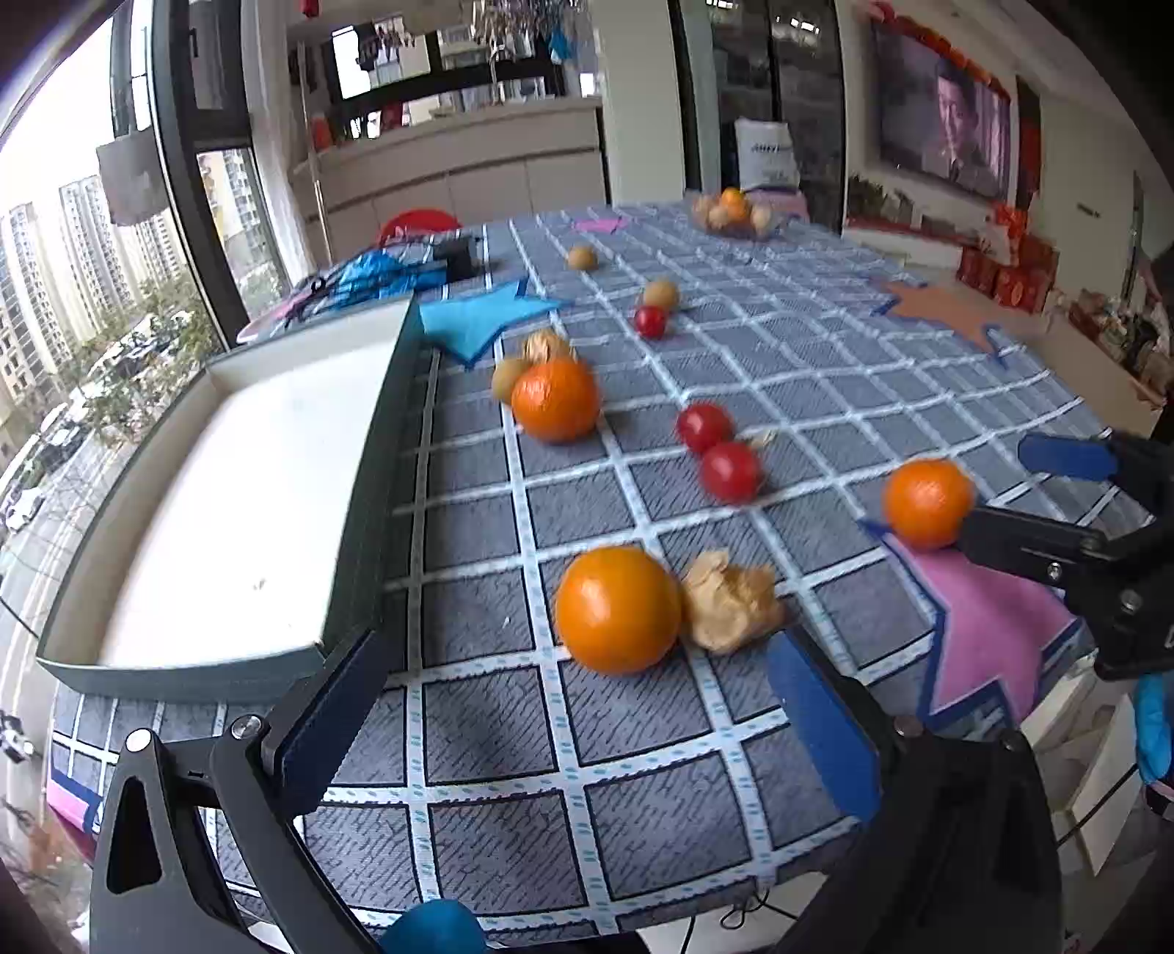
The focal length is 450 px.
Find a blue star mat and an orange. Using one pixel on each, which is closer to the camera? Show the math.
Blue star mat: pixel (478, 316), depth ≈ 32.7 cm
Orange: pixel (617, 610), depth ≈ 10.7 cm
Comparison: 10.7 < 32.7
Answer: orange
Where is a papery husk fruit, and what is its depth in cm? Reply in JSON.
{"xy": [731, 602], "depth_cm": 11.0}
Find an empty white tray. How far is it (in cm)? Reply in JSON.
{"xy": [243, 507], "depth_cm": 19.2}
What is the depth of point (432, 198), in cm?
129.4
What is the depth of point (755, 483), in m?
0.15
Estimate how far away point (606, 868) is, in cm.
8.4
